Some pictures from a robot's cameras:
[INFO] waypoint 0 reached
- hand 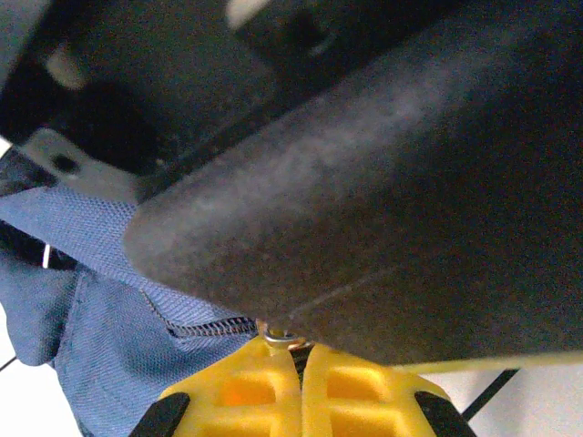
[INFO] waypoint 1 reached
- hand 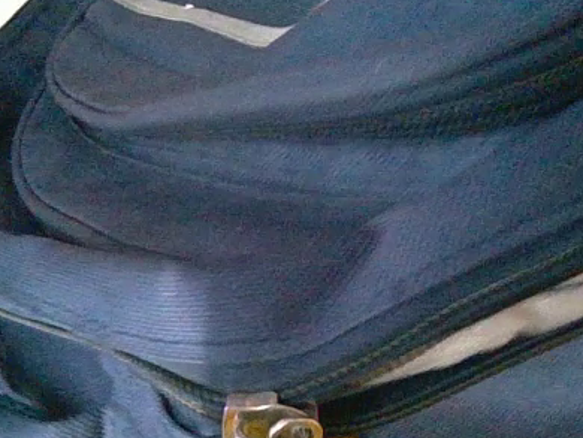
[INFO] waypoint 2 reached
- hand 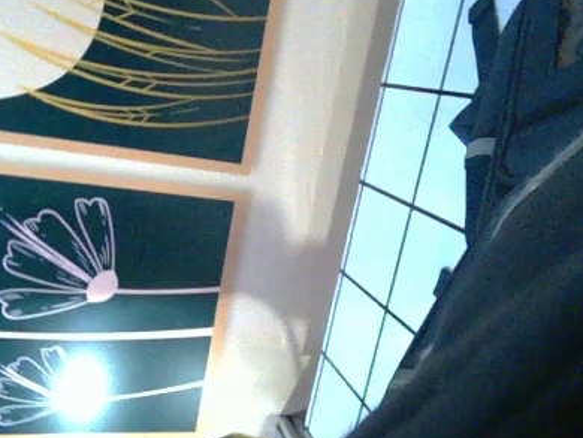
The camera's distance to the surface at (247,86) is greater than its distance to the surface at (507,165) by 12.1 inches.
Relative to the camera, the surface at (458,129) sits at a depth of 18.7 inches.
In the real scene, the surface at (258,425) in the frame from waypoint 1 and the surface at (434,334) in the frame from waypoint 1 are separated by 1.2 inches, point to point.
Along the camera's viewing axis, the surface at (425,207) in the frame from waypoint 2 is 20.2 inches out.
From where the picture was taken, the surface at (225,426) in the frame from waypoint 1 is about 3.3 inches away.
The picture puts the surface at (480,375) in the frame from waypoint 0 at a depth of 6.6 inches.
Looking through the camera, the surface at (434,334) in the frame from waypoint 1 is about 3.5 inches away.
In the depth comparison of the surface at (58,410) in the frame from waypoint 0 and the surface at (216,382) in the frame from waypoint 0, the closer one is the surface at (216,382) in the frame from waypoint 0.
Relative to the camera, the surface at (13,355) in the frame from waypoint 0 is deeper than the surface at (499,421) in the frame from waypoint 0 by 3.5 inches.
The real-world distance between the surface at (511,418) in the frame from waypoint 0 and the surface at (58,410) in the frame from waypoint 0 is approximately 9.6 inches.
